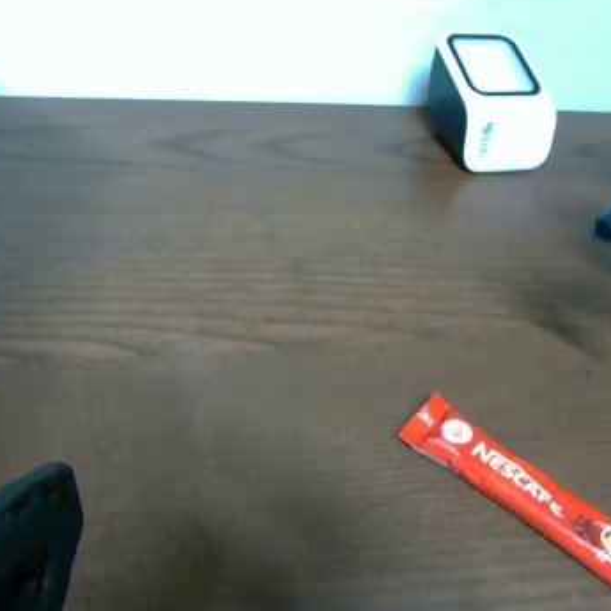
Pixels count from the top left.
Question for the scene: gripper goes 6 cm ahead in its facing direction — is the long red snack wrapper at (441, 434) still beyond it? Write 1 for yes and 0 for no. 1
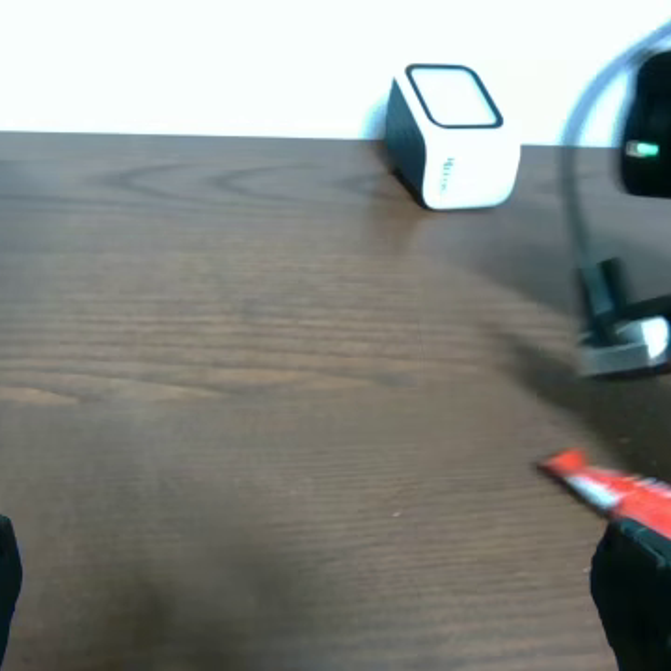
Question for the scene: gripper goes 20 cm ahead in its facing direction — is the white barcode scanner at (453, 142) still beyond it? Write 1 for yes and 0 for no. 1
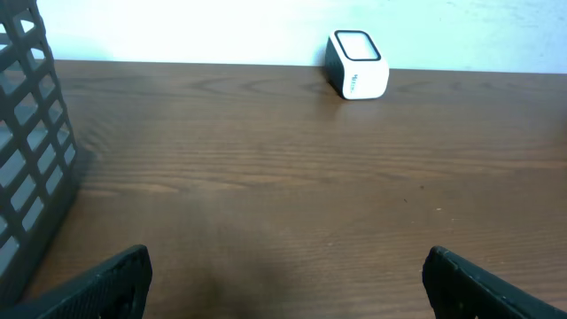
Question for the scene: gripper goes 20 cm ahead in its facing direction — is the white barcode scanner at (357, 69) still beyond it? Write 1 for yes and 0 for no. 1
